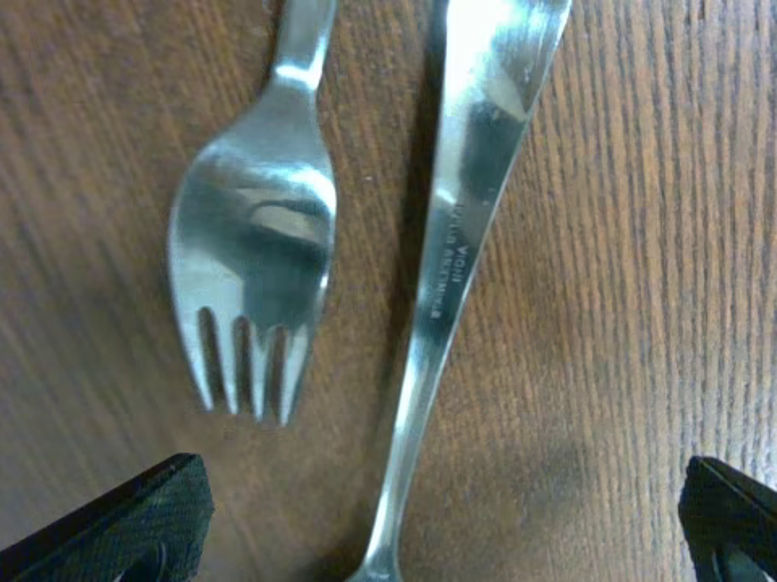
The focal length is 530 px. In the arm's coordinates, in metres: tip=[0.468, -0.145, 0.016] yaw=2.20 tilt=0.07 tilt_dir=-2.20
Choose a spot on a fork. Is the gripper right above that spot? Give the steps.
Fork: pixel (251, 241)
Spot straight below the gripper: (440, 410)
Error right in the picture ≈ -0.031 m
Error up in the picture ≈ 0.042 m
Picture right, in the arm's axes = (cos(yaw), sin(yaw)) = (cos(2.20), sin(2.20)) = (-0.589, 0.808)
Picture up, in the arm's axes = (-sin(yaw), cos(yaw)) = (-0.808, -0.589)
Move = error right * picture right + error up * picture up = -0.031 * (-0.589, 0.808) + 0.042 * (-0.808, -0.589) = (-0.016, -0.050) m
New position = tip + move = (0.468, -0.145) + (-0.016, -0.050) = (0.452, -0.195) m
Length of the move = sqrt((-0.016)^2 + (-0.050)^2) = 0.052 m
Lined up (within 0.02 m)? 0.052 >= 0.02, so no
